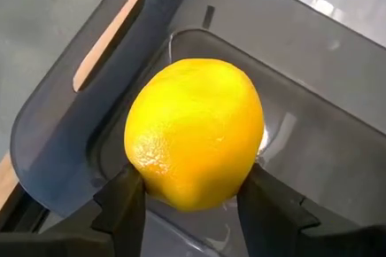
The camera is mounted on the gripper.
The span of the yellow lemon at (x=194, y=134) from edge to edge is 4 centimetres.
